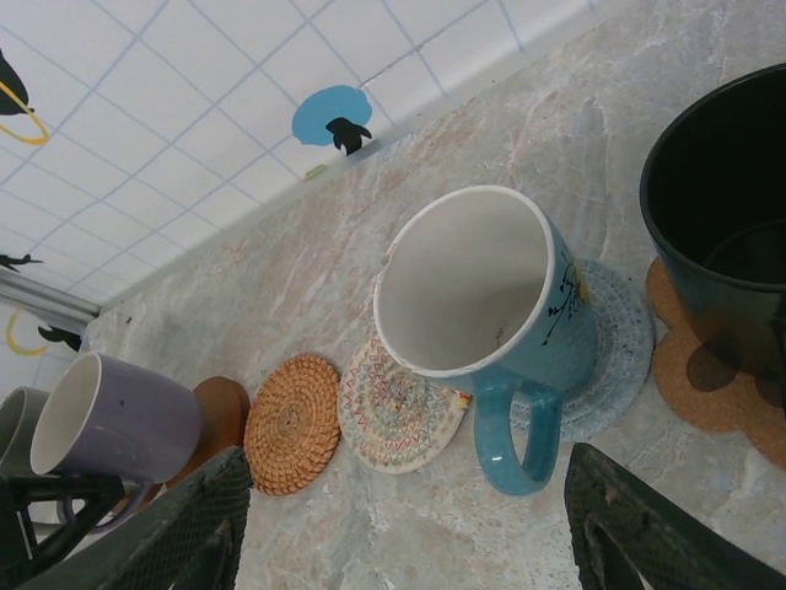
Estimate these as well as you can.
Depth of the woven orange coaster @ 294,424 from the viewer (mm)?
Roughly 366 millimetres

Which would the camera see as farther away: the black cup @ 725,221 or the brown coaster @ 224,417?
The brown coaster

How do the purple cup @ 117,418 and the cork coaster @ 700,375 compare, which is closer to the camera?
The cork coaster

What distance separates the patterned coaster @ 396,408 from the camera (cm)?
Roughly 31.3 centimetres

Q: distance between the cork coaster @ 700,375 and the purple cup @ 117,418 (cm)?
Roughly 35.1 centimetres

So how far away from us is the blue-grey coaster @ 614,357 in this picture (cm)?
Roughly 24.3 centimetres

